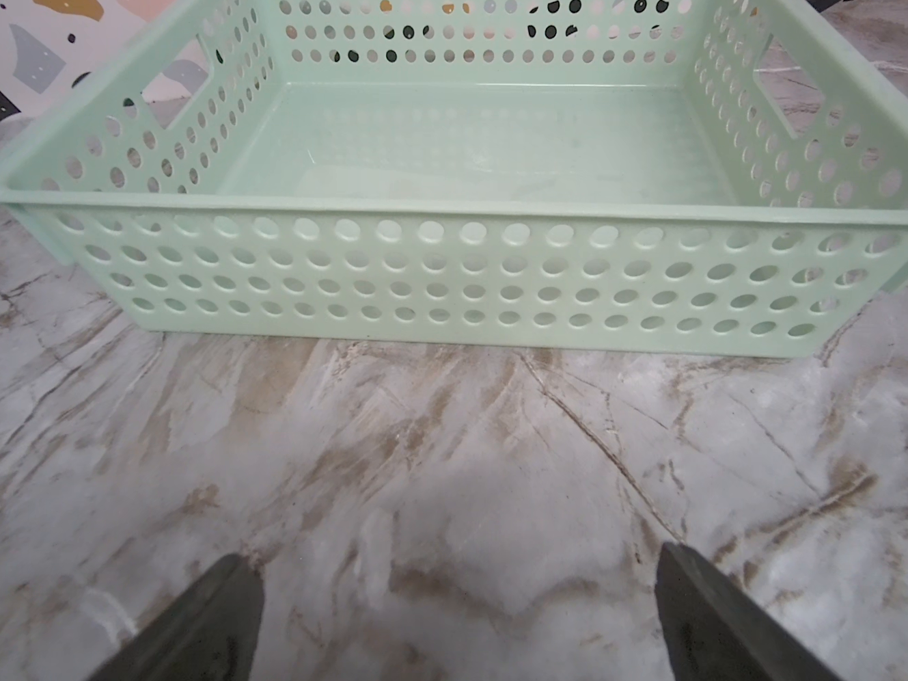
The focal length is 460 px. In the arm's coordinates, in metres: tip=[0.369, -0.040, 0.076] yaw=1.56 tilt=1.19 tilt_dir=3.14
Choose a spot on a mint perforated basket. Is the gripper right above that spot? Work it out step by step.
Mint perforated basket: pixel (450, 282)
Where the gripper would land: (463, 629)
Gap right in the picture ≈ -0.003 m
Gap up in the picture ≈ 0.098 m
Picture right, in the arm's axes = (cos(yaw), sin(yaw)) = (cos(1.56), sin(1.56)) = (0.011, 1.000)
Picture up, in the arm's axes = (-sin(yaw), cos(yaw)) = (-1.000, 0.011)
Move = gap right × picture right + gap up × picture up = -0.003 × (0.011, 1.000) + 0.098 × (-1.000, 0.011) = (-0.098, -0.002) m
New position = tip + move = (0.369, -0.040) + (-0.098, -0.002) = (0.271, -0.042) m
Distance to move = √((-0.098)² + (-0.002)²) = 0.098 m
Lined up (within 0.02 m)? 0.098 ≥ 0.02, so no
